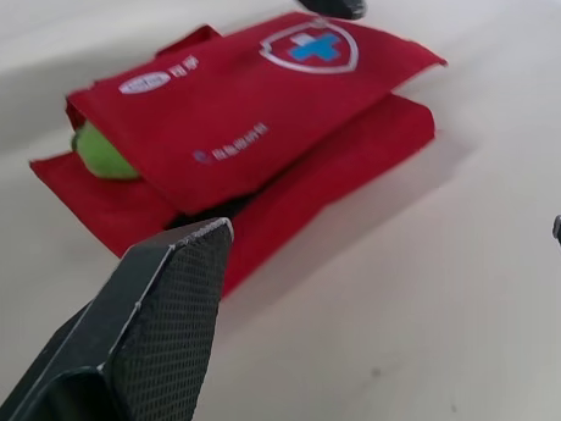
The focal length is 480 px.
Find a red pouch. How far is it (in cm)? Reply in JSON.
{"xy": [210, 118], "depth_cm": 25.6}
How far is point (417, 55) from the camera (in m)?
0.292
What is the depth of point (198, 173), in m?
0.231
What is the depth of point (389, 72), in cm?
28.2
